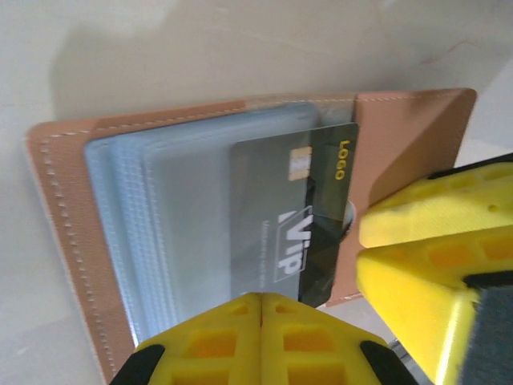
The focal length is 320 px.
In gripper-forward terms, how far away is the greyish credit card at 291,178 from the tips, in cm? 2.7
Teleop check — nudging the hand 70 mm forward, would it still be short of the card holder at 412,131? no
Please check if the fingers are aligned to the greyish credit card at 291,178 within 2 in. yes
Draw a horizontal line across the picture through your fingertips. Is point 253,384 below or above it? below
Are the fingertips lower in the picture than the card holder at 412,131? yes
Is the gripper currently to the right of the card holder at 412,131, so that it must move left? no
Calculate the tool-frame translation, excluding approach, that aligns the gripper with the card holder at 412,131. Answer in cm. right: 6.1, up: 3.9
